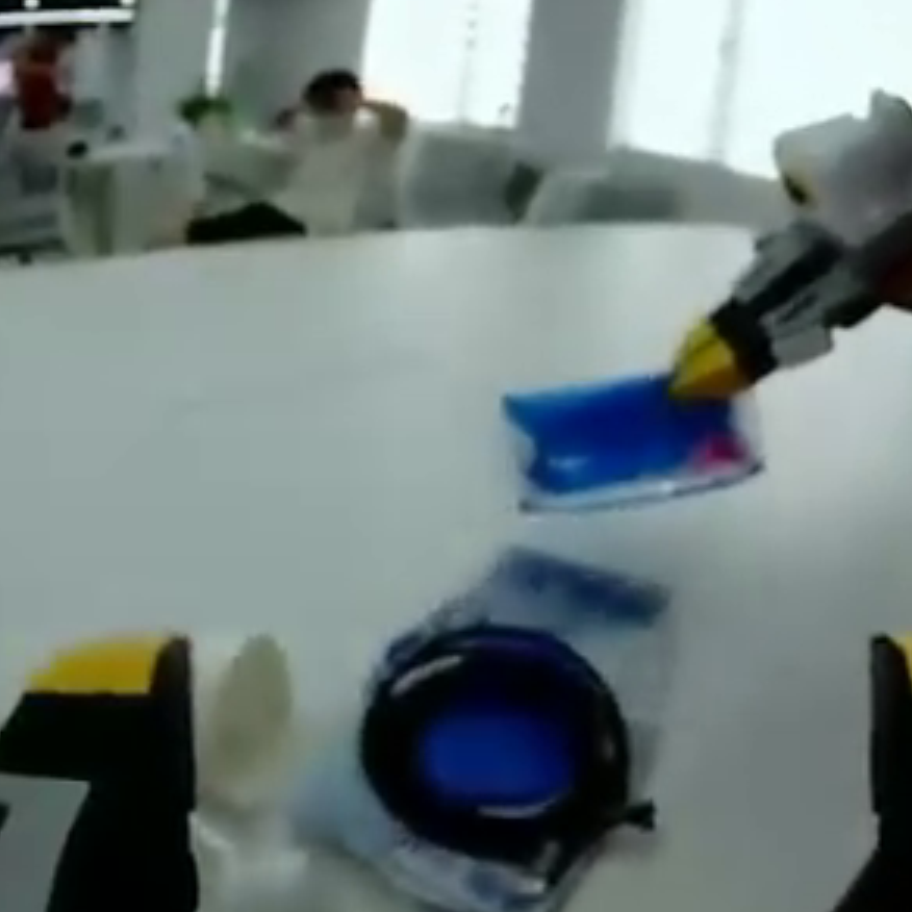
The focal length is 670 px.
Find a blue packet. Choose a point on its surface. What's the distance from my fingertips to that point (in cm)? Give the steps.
Where the fingertips would meet: at (513, 620), depth ~ 12.4 cm
Blue packet: at (607, 441), depth ~ 36.4 cm
Ahead = object depth - fingertip depth = 36.4 - 12.4 = 24.0 cm
Right of the fingertips ~ 4.7 cm
Down from the fingertips ~ -0.8 cm
Straight-line distance = sqrt(ahead**2 + right**2 + down**2) = sqrt(24.0**2 + 4.7**2 + (-0.8)**2) = 24.5 cm
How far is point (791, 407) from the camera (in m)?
0.685
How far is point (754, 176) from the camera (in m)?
2.522
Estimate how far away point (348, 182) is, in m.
2.407
